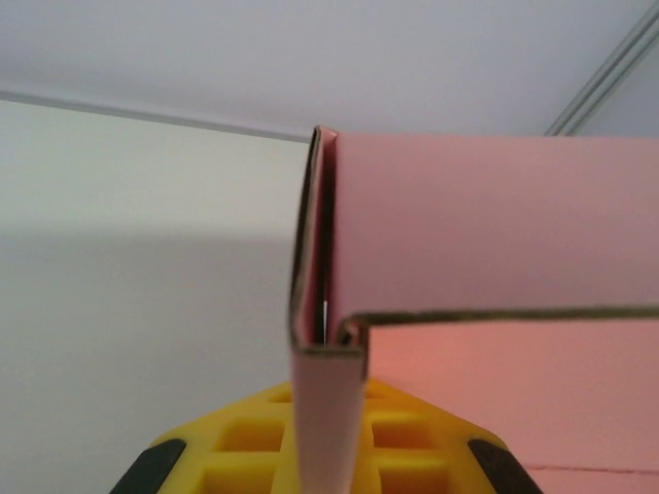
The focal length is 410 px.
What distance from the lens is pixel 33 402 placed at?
9.42 inches

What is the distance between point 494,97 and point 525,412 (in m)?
0.706

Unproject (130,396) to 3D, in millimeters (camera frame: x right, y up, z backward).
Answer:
(-128, -98, -262)

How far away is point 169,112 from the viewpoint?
0.518 meters

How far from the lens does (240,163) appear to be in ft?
1.590

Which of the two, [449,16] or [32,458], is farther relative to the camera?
[449,16]

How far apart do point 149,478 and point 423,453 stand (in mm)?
39

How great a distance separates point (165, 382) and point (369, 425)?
24.7 cm

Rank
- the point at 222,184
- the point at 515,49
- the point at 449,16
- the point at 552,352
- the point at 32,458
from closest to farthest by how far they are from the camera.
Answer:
the point at 552,352 < the point at 32,458 < the point at 222,184 < the point at 449,16 < the point at 515,49

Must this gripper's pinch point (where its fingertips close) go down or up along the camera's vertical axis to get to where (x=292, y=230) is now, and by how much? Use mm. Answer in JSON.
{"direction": "up", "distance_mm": 53}

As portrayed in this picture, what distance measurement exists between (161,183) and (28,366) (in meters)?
0.212

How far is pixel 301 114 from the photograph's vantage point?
0.585 meters

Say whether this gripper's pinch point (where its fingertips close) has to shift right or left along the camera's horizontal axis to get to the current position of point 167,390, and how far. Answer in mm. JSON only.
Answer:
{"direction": "left", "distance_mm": 110}

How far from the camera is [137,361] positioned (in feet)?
0.916

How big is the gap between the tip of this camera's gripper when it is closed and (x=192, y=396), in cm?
21.8

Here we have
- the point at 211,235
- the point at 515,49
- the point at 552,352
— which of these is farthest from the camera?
the point at 515,49

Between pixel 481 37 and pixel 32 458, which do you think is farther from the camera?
pixel 481 37

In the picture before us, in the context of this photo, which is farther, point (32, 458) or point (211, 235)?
point (211, 235)

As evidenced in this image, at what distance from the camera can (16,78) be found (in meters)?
0.435

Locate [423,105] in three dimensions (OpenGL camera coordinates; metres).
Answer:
(0.156, 0.225, -0.640)

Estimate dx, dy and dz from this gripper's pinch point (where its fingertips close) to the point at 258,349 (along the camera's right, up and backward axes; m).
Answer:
(-0.055, -0.047, -0.229)

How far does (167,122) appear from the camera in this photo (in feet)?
1.724

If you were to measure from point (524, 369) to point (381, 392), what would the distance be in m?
0.028

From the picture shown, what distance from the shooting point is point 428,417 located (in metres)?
0.071

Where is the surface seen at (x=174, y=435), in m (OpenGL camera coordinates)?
(-0.024, -0.031, -0.065)

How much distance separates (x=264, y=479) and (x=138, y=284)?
0.298 m

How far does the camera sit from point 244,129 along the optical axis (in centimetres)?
57.1
